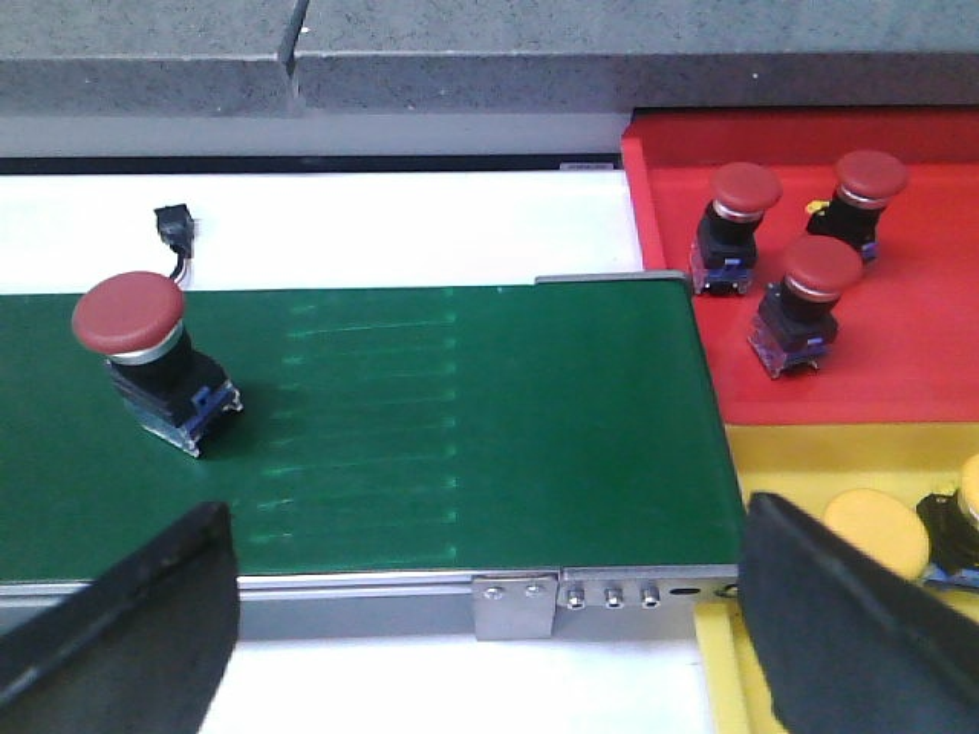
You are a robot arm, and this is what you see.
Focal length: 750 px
Quick one: fingertip distance to the red tray at column 903, row 363? I need it in centimetres. -> 38.4 cm
how much left or right till im lined up with the yellow button at column 868, row 519
I need it in centimetres. -> right: 14.1 cm
Straight-line distance, gripper fingertips to the yellow tray at column 806, row 465? I need it in centimetres. -> 31.0 cm
From the camera, how far is the yellow button at column 868, row 519? I need it in centimetres. -> 28.8 cm
